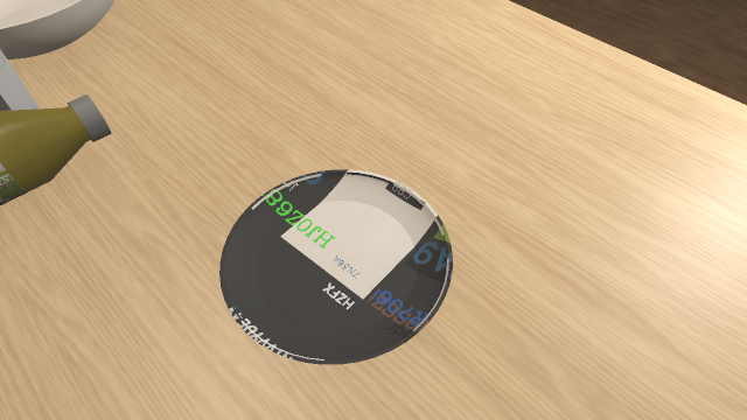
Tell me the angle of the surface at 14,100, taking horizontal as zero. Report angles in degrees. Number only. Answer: 90
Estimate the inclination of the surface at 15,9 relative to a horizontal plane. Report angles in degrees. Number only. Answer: 5
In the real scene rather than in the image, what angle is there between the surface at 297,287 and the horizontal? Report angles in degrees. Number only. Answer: 0
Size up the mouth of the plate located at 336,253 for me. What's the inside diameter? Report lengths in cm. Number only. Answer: 13.0
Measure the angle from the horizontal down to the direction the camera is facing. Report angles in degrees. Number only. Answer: 51
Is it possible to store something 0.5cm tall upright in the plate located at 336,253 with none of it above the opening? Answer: yes
